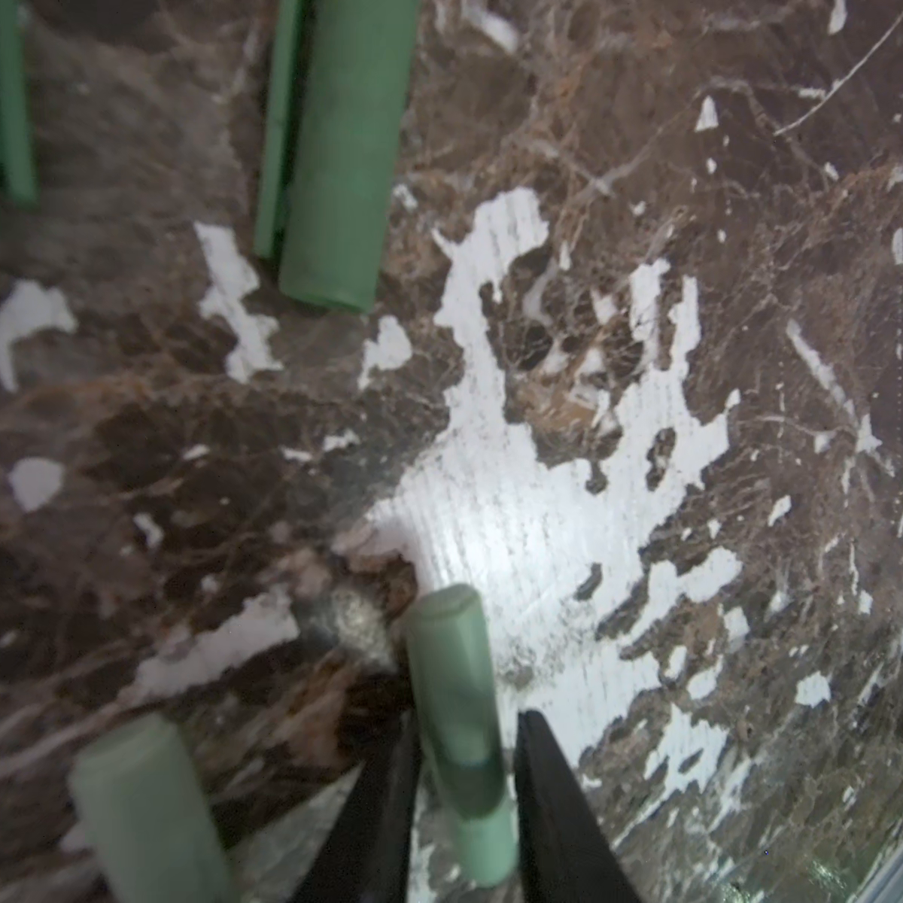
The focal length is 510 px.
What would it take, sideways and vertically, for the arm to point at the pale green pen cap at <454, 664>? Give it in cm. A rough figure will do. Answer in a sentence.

Correction is 0 centimetres left and 2 centimetres up.

